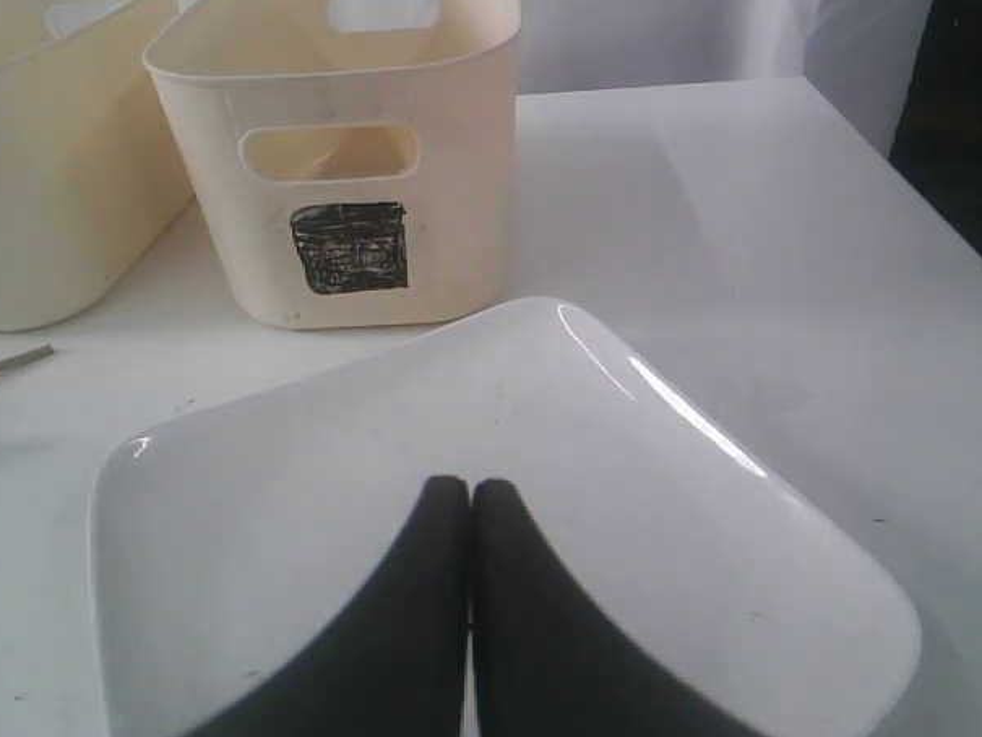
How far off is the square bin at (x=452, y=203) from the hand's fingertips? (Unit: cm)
25.9 cm.
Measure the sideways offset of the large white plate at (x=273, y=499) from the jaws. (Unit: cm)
Left 7.7 cm.
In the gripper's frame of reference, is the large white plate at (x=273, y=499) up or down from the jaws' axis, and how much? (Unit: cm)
Down 11.4 cm.
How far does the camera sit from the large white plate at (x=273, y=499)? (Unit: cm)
33.1 cm.
